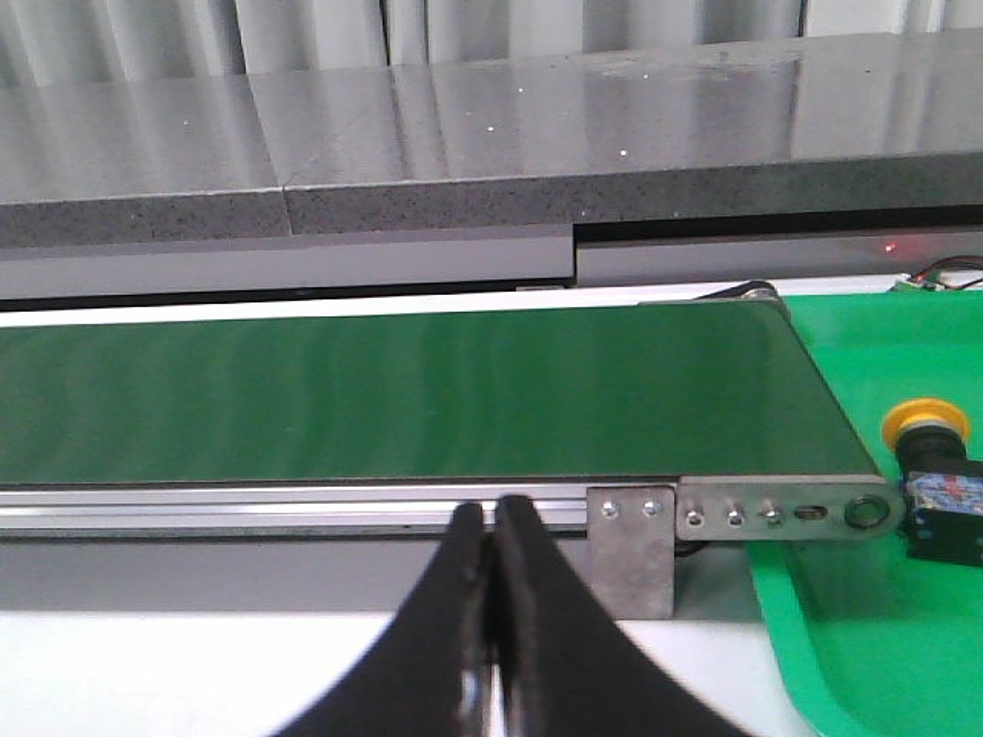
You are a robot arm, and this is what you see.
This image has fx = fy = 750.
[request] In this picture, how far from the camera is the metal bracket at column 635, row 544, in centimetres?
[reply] Somewhere near 28.6 centimetres.
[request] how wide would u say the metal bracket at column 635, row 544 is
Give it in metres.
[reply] Close to 0.032 metres.
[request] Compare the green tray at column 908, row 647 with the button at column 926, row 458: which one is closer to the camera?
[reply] The closer one is the green tray.
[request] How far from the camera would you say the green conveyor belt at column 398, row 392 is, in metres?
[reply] About 0.349 metres.
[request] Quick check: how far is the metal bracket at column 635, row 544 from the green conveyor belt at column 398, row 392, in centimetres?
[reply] 12.9 centimetres or so.
